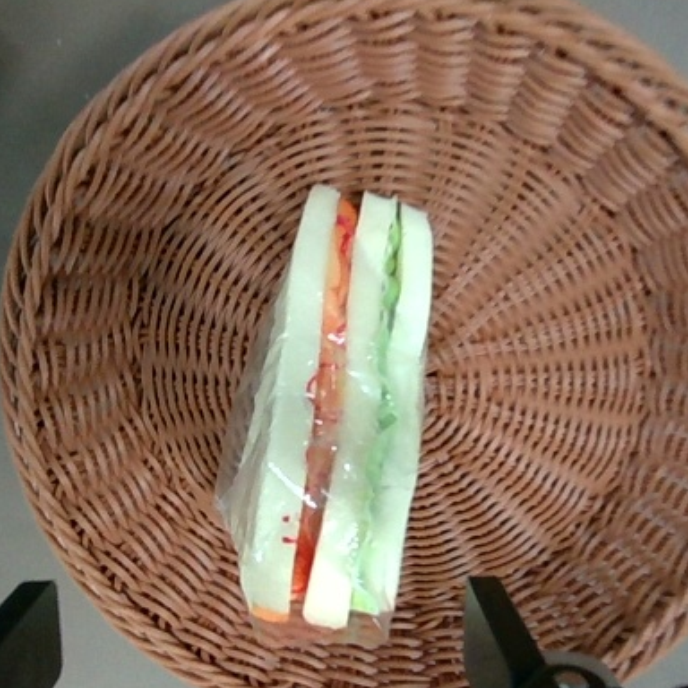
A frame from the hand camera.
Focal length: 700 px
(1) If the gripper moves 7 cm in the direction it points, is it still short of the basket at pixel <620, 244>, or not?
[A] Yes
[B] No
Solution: A
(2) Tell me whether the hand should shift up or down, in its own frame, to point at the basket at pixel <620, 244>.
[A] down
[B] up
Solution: B
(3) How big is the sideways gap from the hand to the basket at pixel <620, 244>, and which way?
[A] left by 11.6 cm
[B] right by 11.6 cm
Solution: B
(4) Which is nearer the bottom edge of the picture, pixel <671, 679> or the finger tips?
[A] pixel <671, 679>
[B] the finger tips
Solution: A
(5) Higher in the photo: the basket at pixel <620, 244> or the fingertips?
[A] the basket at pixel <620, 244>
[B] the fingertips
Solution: A
